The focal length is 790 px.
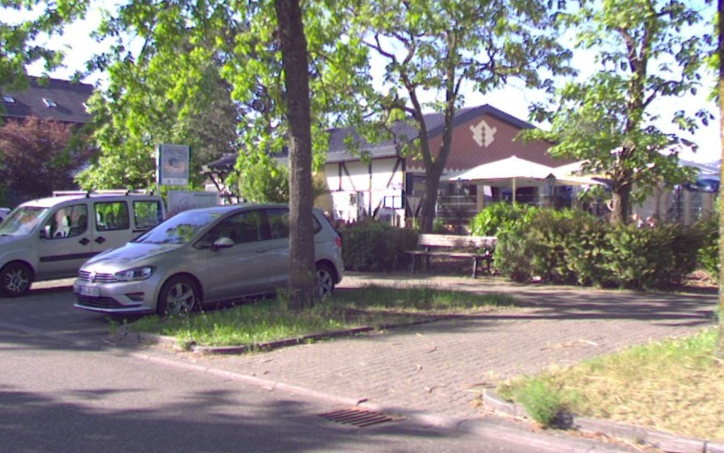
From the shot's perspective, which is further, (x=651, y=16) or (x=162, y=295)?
(x=651, y=16)

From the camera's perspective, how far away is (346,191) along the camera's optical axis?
2697 centimetres

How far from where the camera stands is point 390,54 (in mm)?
17693

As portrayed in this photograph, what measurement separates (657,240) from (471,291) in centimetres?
320

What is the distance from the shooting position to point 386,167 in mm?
25375

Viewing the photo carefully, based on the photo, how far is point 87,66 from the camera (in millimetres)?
12156

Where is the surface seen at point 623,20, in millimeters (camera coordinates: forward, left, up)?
(14335, -4798, 3668)

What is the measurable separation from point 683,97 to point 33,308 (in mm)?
12866

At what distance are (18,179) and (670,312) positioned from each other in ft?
125

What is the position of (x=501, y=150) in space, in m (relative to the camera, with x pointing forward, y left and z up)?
(27.35, -4.84, 2.57)

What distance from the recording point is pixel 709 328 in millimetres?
9320

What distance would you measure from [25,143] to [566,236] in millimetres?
37091

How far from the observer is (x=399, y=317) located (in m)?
10.5

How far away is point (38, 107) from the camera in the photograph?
51.3m

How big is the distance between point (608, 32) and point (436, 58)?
12.7 feet

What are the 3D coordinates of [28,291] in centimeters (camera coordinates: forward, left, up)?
(1430, 592, -111)

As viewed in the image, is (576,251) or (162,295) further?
(576,251)

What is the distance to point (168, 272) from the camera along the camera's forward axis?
34.6ft

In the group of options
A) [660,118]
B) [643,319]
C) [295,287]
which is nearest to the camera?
[643,319]

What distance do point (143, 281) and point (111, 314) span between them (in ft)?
1.97

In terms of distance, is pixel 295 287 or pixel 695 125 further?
pixel 695 125

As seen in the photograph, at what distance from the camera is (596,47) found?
14.3 meters

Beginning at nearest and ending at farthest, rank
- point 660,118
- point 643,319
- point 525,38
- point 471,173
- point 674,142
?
point 643,319 < point 674,142 < point 660,118 < point 525,38 < point 471,173
